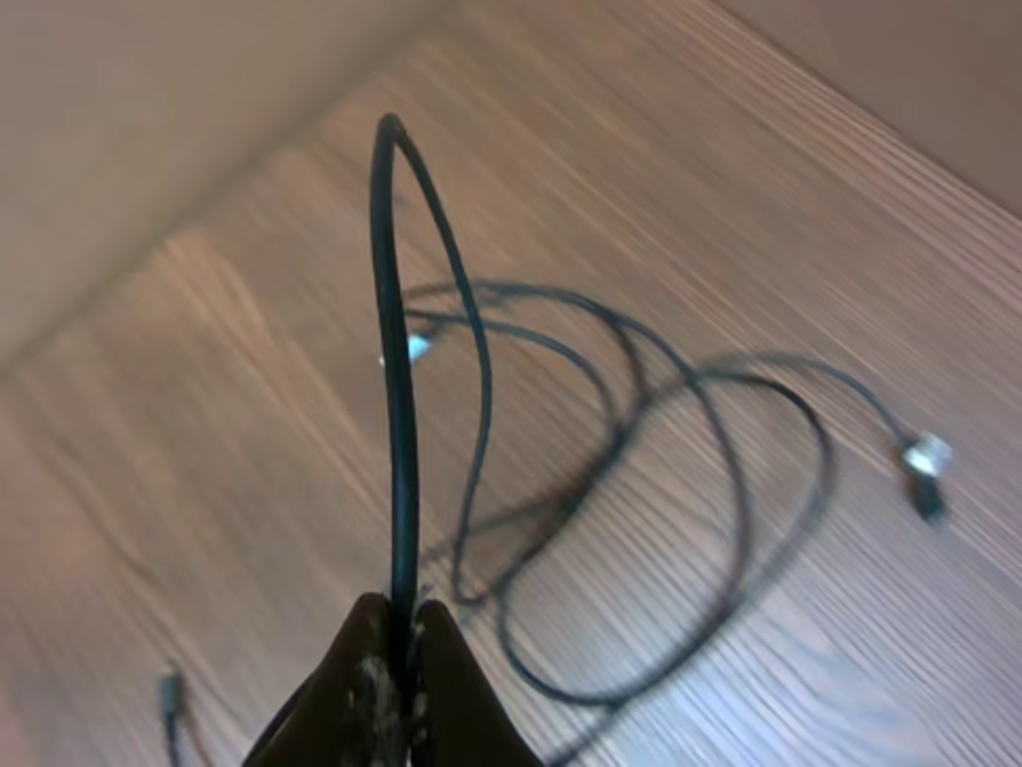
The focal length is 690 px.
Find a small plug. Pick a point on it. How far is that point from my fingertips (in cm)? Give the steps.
Where the fingertips would meet: at (402, 630), depth: about 9.5 cm
Small plug: at (929, 450), depth: about 38.2 cm
Forward = object depth - fingertip depth = 38.2 - 9.5 = 28.7 cm
Right of the fingertips: about 29.1 cm
Down from the fingertips: about 0.3 cm
Total distance = sqrt(forward^2 + right^2 + down^2) = sqrt(28.7^2 + 29.1^2 + 0.3^2) = 40.9 cm
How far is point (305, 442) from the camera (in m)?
0.446
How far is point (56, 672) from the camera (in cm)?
43.3
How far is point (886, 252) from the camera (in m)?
0.417
